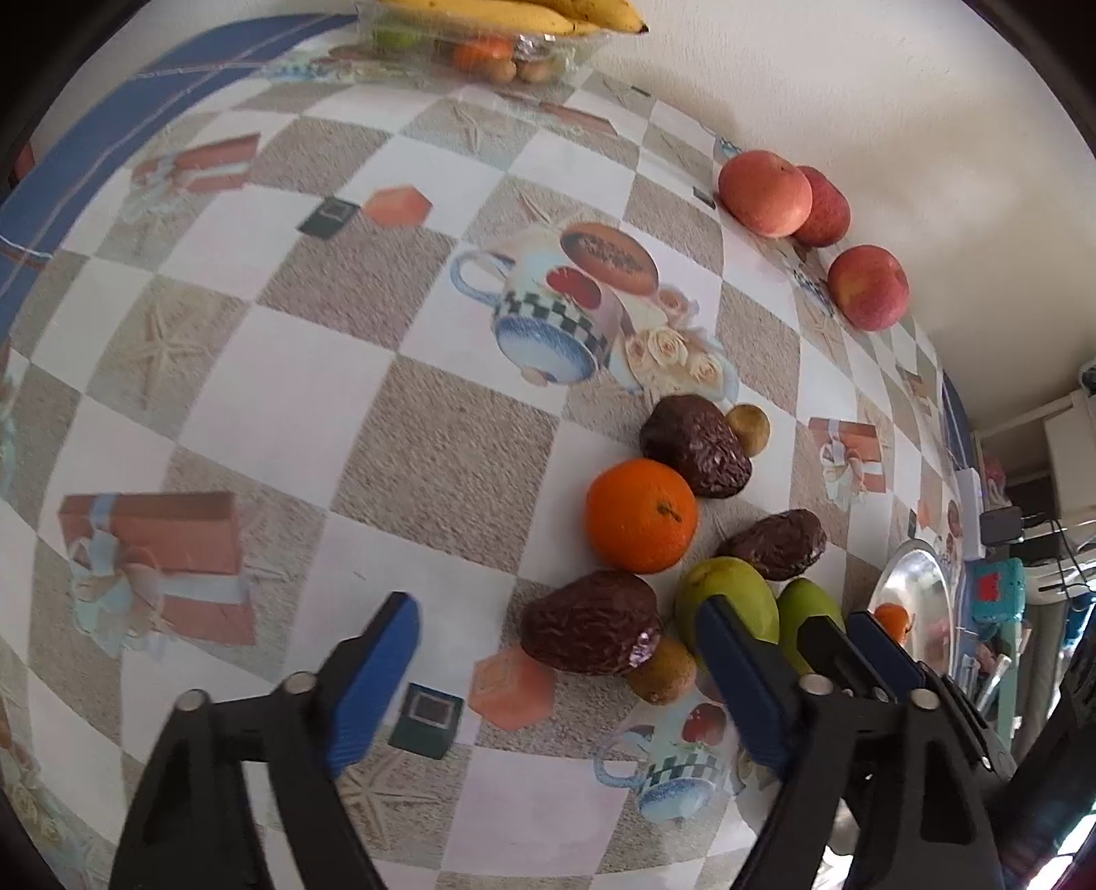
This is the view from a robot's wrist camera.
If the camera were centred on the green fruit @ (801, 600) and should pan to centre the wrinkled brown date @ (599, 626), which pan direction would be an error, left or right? right
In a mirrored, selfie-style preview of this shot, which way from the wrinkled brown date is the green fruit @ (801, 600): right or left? left
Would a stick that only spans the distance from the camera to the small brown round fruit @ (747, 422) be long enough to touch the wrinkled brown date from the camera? yes
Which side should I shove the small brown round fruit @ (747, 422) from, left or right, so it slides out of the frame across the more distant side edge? right
